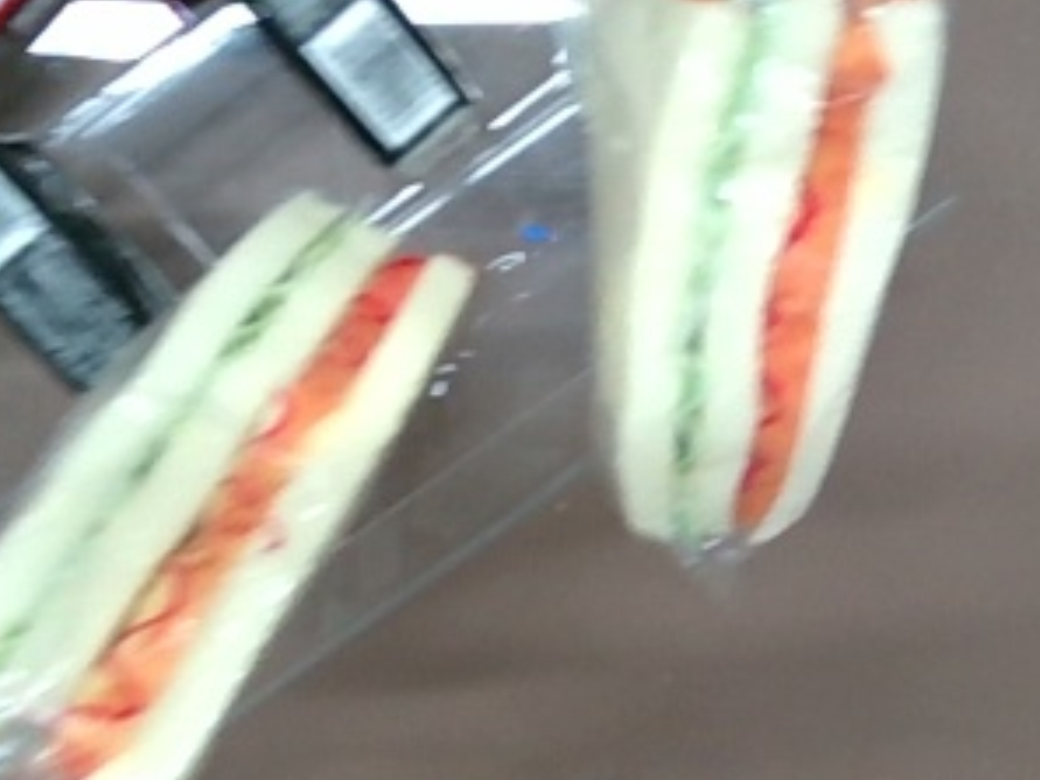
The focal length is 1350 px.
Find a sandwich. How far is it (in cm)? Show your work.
Pixel: (89, 655)
Endpoints: (68, 437), (307, 583)
Apparent size = sqrt((307 - 68)**2 + (583 - 437)**2) = 280 px
Physical size ~ 5.4 cm
Distance = focal length * physical size / apparent size = 1350 * 5.4 / 280 = 26.0 cm
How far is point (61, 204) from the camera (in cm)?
34.1
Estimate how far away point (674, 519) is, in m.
0.313
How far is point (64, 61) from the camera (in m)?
0.450
